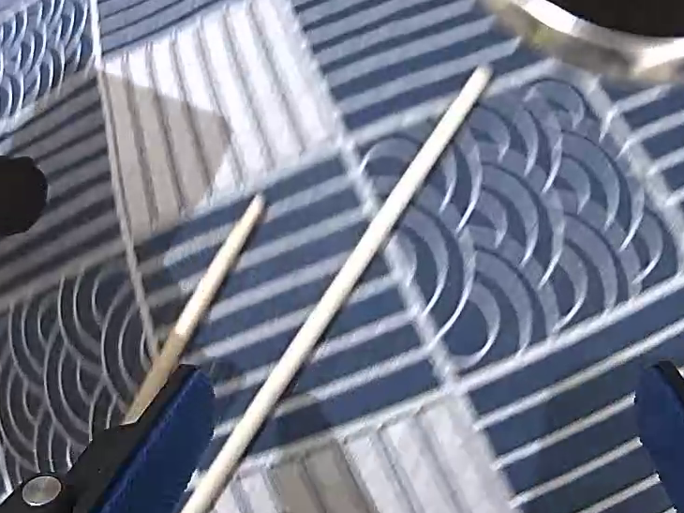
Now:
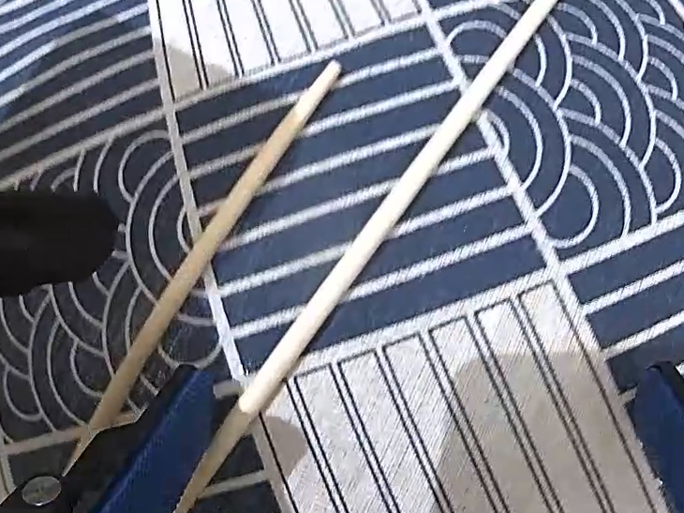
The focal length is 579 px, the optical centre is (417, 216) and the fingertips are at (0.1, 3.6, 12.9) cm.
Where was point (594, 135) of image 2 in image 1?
[498, 253]
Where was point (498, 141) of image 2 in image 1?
[404, 264]
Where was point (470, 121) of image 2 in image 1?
[380, 247]
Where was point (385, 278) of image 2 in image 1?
[304, 396]
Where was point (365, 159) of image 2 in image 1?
[285, 292]
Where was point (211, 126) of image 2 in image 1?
[161, 257]
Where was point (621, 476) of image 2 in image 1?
out of view
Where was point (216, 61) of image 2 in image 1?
[163, 194]
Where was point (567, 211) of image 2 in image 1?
[466, 331]
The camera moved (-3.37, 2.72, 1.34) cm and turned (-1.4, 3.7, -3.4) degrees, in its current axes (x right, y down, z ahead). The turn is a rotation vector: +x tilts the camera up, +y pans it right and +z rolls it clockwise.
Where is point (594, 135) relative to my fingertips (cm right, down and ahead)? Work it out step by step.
In image 1: (498, 253)
Lens distortion: small
With the camera's turn undone = (498, 253) rotated by (1.4, -3.7, 3.4) degrees = (458, 242)
Shift in x = 458 - 594 = -136 px
Pixels from centre = 458 - 417 = 41 px
Depth = (focal length * move right - pixels from centre * move ahead) / shift = (579 * (-3.37) - 41 * 1.34) / (-136) = (-1951.23 - 54.94) / (-136) = -2006.17 / (-136) = 14.8 cm
Right of the camera ≈ 4.7 cm
Down from the camera ≈ -2.1 cm
Offset = (right, down, depth) - fingertips = (4.7, -2.1, 14.8) - (0.1, 3.6, 12.9) = (4.6, -5.7, 1.9) cm
Between the fingers? no
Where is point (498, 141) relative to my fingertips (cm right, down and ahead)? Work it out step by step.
In image 1: (404, 264)
Lens distortion: small
With the camera's turn undone = (404, 264) rotated by (1.4, -3.7, 3.4) degrees = (364, 248)
Shift in x = 364 - 498 = -134 px
Pixels from centre = 364 - 417 = -53 px
Depth = (focal length * move right - pixels from centre * move ahead) / shift = (579 * (-3.37) - (-53) * 1.34) / (-134) = (-1951.23 - (-71.02)) / (-134) = -1880.21 / (-134) = 14.0 cm
Right of the camera = (x - centre x) * depth / focal length = (498 - 417) * 14.0 / 579 = 2.0 cm
Down from the camera = (y - centre y) * depth / focal length = (141 - 216) * 14.0 / 579 = -1.8 cm
Offset = (right, down, depth) - fingertips = (2.0, -1.8, 14.0) - (0.1, 3.6, 12.9) = (1.9, -5.4, 1.1) cm
Between the fingers? no
